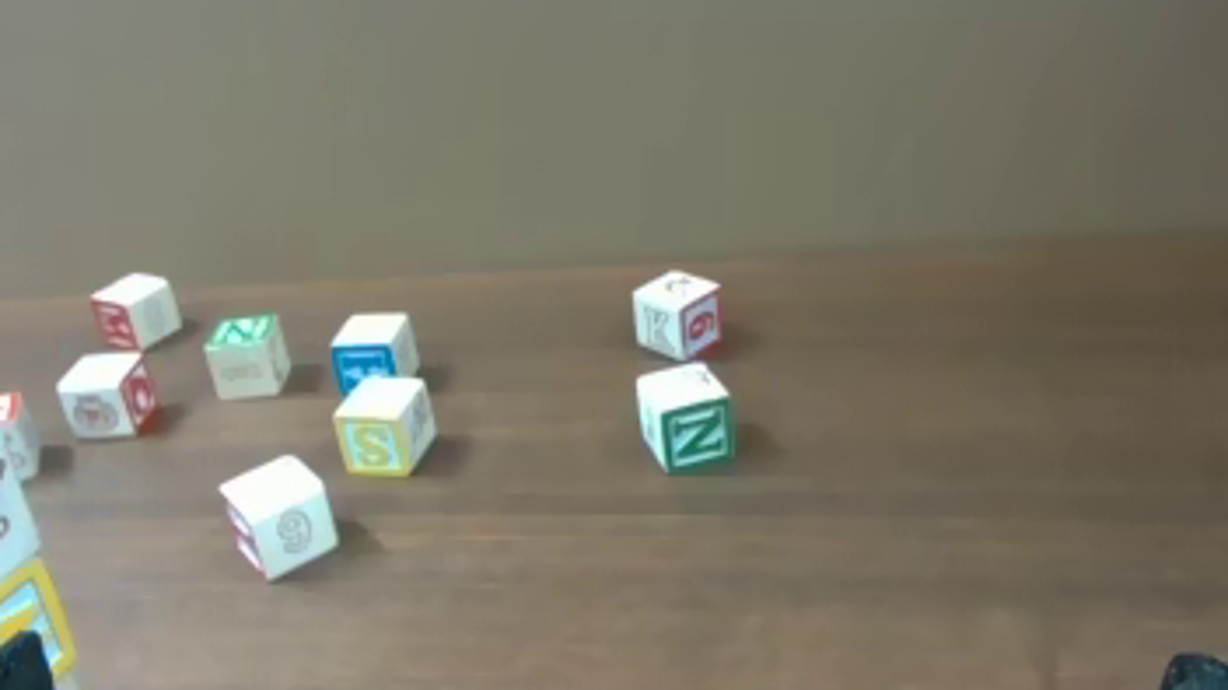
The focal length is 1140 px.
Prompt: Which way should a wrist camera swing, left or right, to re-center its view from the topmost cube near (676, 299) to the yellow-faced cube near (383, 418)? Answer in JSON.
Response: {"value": "left"}

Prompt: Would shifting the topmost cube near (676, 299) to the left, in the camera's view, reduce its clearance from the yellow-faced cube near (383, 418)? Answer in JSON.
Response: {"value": "yes"}

